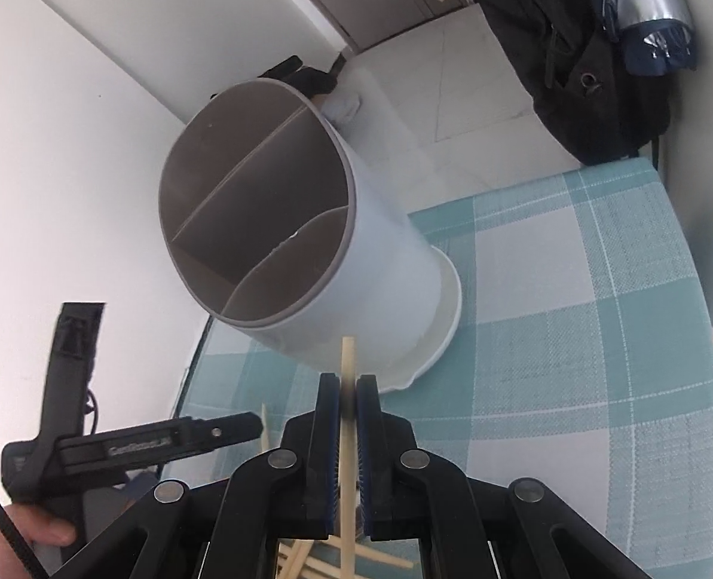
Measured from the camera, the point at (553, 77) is 258 millimetres away.
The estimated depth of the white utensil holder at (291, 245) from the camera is 163 millimetres.
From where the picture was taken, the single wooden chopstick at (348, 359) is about 127 millimetres away.
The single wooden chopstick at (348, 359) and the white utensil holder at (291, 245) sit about 63 millimetres from each other.
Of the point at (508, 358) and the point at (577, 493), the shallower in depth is the point at (577, 493).
